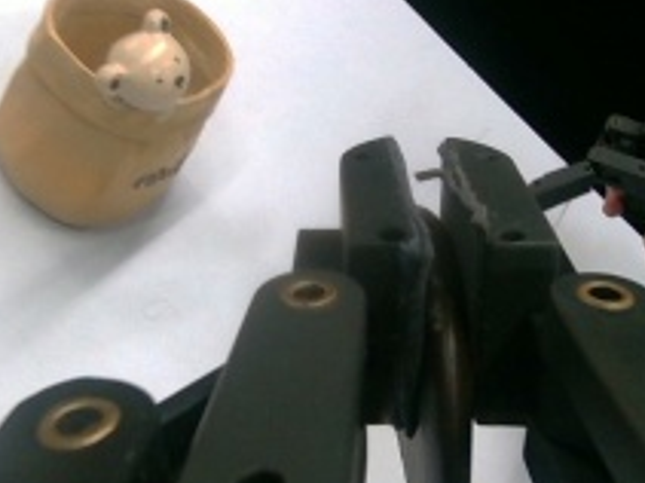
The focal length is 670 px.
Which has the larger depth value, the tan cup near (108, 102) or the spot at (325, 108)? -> The spot at (325, 108)
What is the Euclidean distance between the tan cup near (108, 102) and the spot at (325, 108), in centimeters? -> 21.8 centimeters
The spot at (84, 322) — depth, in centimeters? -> 27.6 centimeters
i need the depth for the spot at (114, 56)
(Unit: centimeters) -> 23.3 centimeters
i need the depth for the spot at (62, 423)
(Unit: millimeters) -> 64 millimeters
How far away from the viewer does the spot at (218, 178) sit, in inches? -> 14.1 inches
